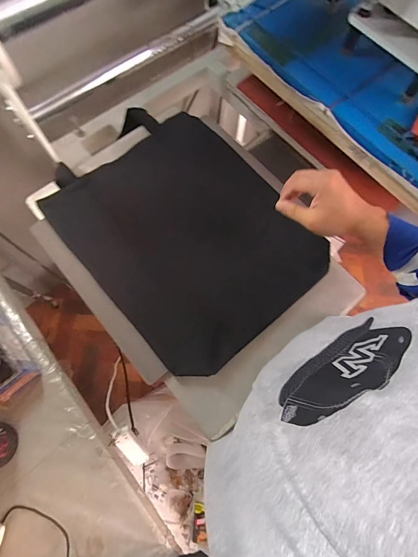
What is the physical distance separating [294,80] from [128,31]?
0.602 m

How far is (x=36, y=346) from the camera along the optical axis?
64.9 centimetres

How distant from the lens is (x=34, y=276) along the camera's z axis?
1.318 meters

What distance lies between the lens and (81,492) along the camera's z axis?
563mm

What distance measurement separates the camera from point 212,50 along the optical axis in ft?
2.985

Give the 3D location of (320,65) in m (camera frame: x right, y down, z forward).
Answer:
(0.208, -0.399, 0.559)

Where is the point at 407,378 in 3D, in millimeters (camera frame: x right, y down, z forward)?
(144, 72, 217)

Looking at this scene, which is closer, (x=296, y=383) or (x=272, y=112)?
(x=296, y=383)

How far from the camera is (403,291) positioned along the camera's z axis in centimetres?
42.4

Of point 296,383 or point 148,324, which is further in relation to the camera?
point 148,324

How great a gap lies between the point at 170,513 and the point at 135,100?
1.359 meters

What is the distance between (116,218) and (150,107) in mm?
719

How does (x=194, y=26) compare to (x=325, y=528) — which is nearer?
(x=325, y=528)

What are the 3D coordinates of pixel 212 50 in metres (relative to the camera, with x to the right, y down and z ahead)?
(0.011, -0.691, 0.907)

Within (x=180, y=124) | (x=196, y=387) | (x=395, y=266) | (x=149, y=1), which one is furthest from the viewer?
(x=149, y=1)

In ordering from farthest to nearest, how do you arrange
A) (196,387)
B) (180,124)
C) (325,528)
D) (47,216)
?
(180,124) → (47,216) → (196,387) → (325,528)

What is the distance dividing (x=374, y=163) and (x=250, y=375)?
44.0cm

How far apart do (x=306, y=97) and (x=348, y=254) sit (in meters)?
0.307

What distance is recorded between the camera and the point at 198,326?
53.8cm

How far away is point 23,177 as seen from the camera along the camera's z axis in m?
0.906

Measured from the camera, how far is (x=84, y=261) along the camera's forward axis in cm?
55.9

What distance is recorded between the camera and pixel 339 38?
55.2 cm

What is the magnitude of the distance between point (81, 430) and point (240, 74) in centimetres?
83.9
